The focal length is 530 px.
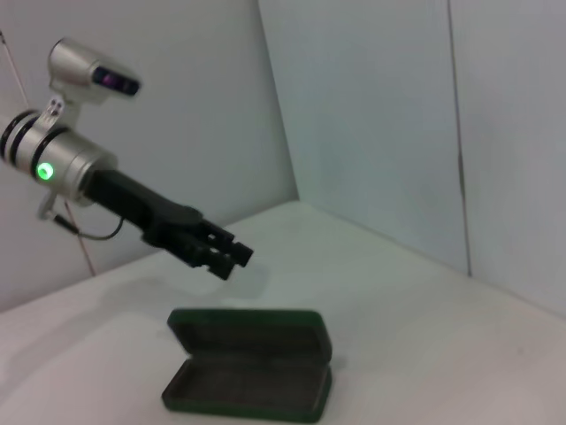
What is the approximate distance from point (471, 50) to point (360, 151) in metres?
0.266

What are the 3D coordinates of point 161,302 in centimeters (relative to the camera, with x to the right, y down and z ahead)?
(-17.0, 11.8, 71.6)

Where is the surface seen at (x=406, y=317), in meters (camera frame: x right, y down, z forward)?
(0.130, 0.115, 0.594)

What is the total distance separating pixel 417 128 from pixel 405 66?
73mm

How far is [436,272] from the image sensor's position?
67.6 centimetres

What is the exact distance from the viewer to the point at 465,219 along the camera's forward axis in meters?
0.627

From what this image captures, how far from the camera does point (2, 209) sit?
76.4 centimetres

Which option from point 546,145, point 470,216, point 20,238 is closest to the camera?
point 546,145

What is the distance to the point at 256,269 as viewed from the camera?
0.759 metres

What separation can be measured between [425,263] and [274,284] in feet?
0.658

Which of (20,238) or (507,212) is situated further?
(20,238)

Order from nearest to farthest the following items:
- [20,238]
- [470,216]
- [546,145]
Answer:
1. [546,145]
2. [470,216]
3. [20,238]

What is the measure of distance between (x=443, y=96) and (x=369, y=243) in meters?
0.270

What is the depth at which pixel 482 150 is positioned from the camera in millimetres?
559

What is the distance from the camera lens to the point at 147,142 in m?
0.838

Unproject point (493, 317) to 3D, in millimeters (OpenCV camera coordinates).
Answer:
(217, 110, 571)

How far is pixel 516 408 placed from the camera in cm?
44.9

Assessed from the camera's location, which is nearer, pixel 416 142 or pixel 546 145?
pixel 546 145

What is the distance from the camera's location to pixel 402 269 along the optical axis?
69.6cm

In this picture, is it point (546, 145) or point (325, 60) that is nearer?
point (546, 145)

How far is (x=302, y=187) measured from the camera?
97.7 centimetres

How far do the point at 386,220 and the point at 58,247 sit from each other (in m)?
0.492

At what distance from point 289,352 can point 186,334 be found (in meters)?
0.113
